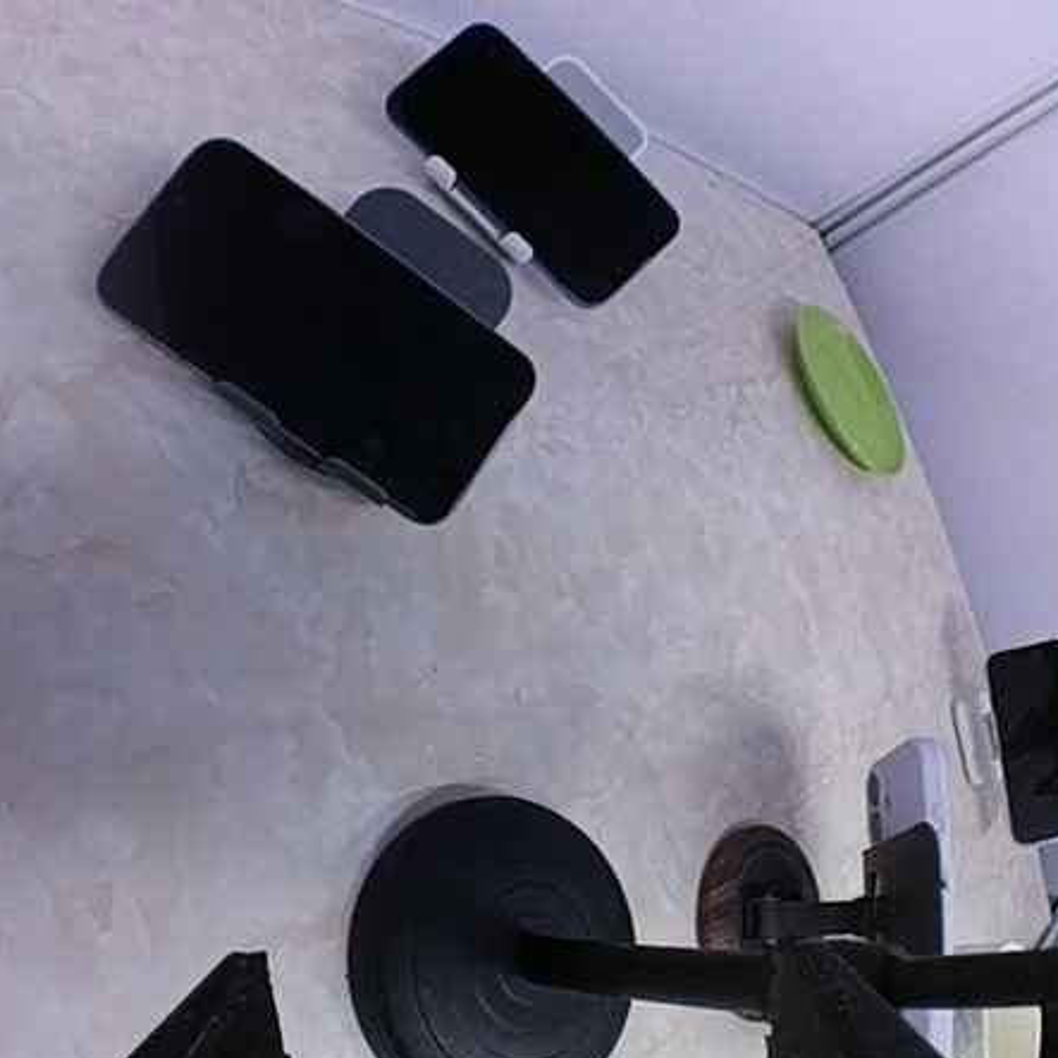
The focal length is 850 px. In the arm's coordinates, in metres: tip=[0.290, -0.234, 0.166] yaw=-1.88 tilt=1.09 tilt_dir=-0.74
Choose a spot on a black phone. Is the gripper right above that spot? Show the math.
Black phone: pixel (240, 273)
Going straight down, the gripper lands at: (169, 970)
Error right in the image ≈ -0.025 m, ignoring height (the point only appears right of the landing spot because of the viewpoint)
Error up in the image ≈ 0.205 m
Image right, in the arm's axes = (cos(yaw), sin(yaw)) = (cos(-1.88), sin(-1.88)) = (-0.304, -0.953)
Image up, in the arm's axes = (-sin(yaw), cos(yaw)) = (0.953, -0.304)
Move = error right × image right + error up × image up = -0.025 × (-0.304, -0.953) + 0.205 × (0.953, -0.304) = (0.203, -0.038) m
Goal = tip + move = (0.290, -0.234) + (0.203, -0.038) = (0.493, -0.272) m
Length of the move = √(0.203² + (-0.038)²) = 0.207 m
Lined up (within 0.02 m)? 0.207 ≥ 0.02, so no
